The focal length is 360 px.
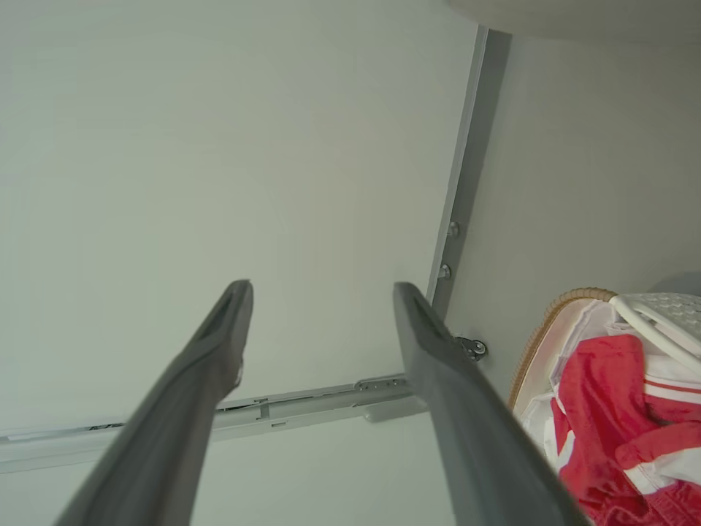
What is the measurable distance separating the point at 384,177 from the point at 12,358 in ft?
2.793

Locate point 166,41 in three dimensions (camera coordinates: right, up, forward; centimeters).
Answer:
(-27.0, 32.9, 49.2)

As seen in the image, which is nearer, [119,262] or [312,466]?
[119,262]

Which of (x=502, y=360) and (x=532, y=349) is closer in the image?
(x=532, y=349)

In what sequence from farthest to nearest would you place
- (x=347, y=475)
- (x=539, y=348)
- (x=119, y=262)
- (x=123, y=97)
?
(x=347, y=475)
(x=119, y=262)
(x=123, y=97)
(x=539, y=348)

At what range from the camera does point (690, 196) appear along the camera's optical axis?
41.5 cm

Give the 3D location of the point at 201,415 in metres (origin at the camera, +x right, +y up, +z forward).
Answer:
(-0.031, -0.032, 0.071)

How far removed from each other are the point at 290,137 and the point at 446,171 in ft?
1.023

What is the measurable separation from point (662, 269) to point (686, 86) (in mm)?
203

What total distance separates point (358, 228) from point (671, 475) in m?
0.552

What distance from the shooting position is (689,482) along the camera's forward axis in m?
0.285

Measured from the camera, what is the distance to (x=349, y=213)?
711 mm

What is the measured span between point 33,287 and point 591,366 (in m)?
0.872

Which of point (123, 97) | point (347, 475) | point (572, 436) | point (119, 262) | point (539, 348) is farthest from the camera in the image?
point (347, 475)

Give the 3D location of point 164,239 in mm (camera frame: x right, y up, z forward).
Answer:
(-347, 44, 634)

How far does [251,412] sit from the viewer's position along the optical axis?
84.0 centimetres

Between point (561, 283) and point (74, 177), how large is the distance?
31.80 inches

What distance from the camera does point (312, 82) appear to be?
0.575 m

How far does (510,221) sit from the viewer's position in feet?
2.288

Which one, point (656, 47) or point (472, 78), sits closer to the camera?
point (656, 47)

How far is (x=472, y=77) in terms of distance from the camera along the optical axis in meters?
0.640

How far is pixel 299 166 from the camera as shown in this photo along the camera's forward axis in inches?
25.12

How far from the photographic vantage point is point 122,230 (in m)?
0.602
